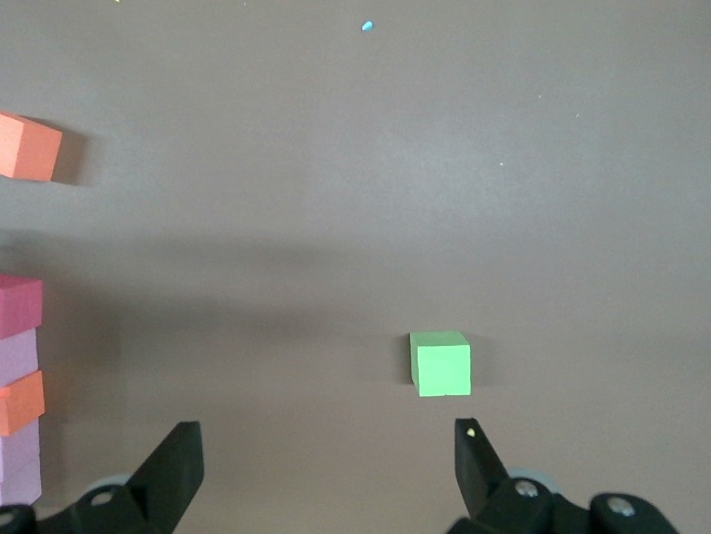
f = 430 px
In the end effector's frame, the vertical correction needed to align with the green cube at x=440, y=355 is 7.4 centimetres down.
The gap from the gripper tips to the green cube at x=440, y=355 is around 33.8 centimetres.
